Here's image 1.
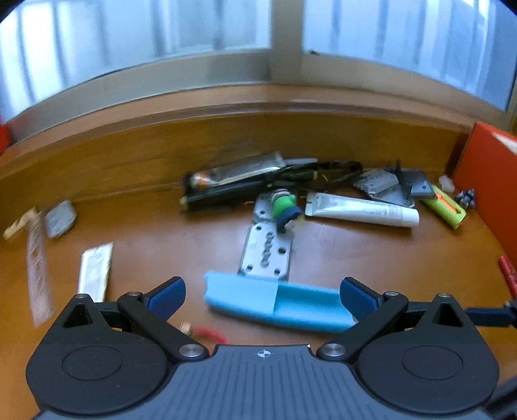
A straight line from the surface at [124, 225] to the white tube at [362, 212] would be 10.5 in long.
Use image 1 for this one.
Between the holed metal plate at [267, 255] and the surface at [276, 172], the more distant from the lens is the surface at [276, 172].
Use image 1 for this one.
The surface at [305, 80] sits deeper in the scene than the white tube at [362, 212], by 2.8 in.
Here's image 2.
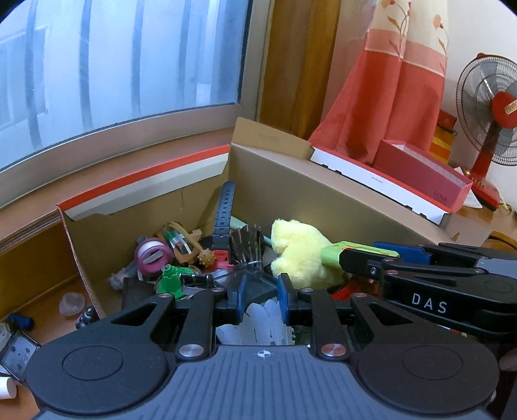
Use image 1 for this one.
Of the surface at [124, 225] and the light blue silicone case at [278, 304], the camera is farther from the surface at [124, 225].
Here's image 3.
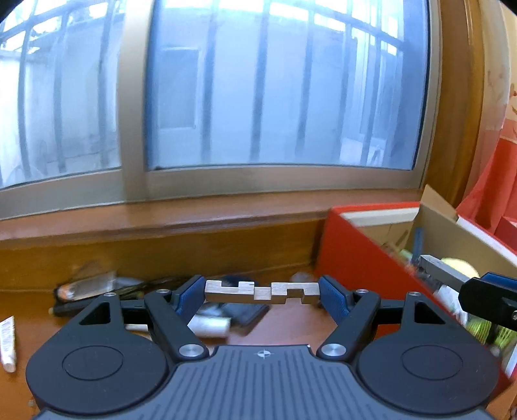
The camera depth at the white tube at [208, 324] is 10.2 in.
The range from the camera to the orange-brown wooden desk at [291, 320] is 11.9 in.
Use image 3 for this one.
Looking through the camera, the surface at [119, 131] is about 12.2 in away.
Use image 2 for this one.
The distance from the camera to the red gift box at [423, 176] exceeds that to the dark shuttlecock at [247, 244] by 10.3 in.
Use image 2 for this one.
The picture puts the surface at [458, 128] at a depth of 29.4 in.
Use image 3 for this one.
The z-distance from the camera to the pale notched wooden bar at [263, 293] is 5.4 in.
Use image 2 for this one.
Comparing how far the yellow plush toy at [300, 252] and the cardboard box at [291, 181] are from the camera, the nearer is the yellow plush toy.
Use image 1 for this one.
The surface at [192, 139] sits 10.0 in from the camera.
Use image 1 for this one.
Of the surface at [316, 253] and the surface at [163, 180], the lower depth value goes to the surface at [316, 253].
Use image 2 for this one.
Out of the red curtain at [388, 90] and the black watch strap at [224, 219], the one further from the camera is the red curtain.
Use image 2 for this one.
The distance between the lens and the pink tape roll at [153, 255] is 9.7 in.
